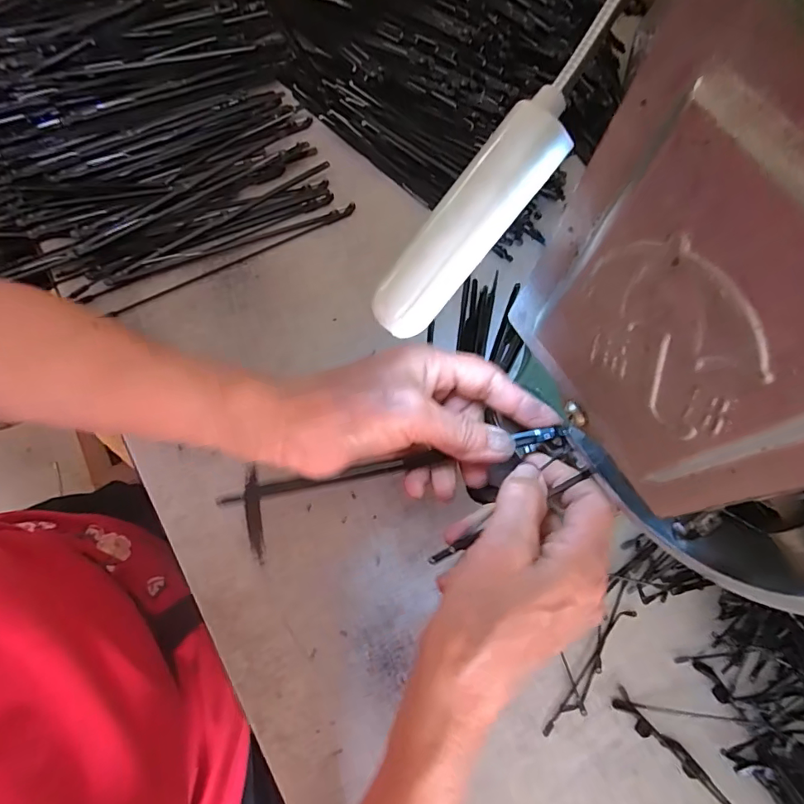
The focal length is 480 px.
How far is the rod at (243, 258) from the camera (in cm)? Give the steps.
Opposite edges: (106, 315), (356, 208)
True size ≈ 20.0 cm
Size in pixels = √((356 − 106)² + (315 − 208)²) = 272 px
Depth = focal length × true size ÷ size in pixels = 480 × 20.0 ÷ 272 = 35.3 cm
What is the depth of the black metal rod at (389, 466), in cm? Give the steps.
Opposite edges: (224, 497), (556, 438)
True size ≈ 18.1 cm
Size in pixels = √((556 − 224)² + (497 − 438)²) = 337 px
Depth = focal length × true size ÷ size in pixels = 480 × 18.1 ÷ 337 = 25.8 cm
